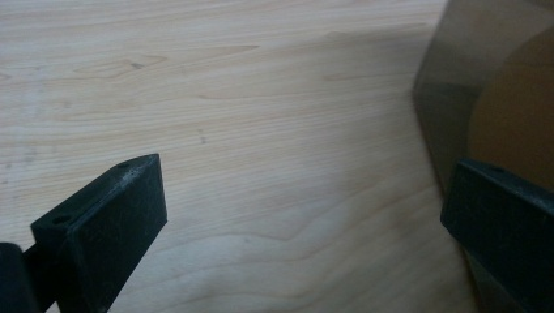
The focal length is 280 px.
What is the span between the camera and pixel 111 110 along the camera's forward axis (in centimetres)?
17.7

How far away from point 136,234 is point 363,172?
122 mm

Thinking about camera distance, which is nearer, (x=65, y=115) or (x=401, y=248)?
(x=401, y=248)

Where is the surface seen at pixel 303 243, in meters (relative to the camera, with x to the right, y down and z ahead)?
(0.012, 0.040, 0.132)

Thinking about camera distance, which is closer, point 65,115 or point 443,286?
point 443,286

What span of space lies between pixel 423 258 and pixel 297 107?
0.114 metres

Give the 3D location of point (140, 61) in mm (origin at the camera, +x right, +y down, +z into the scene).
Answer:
(-101, -71, 209)

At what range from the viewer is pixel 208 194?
0.475 feet

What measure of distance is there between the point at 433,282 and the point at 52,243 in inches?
5.47

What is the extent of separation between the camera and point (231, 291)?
0.386ft

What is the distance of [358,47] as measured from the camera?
244 mm

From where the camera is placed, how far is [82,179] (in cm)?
14.5

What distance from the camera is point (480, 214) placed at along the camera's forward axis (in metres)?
0.075

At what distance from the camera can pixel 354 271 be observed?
0.414 feet

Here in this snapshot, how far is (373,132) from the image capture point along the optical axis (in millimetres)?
181

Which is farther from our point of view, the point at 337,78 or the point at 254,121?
the point at 337,78

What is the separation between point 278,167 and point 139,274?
0.084 m
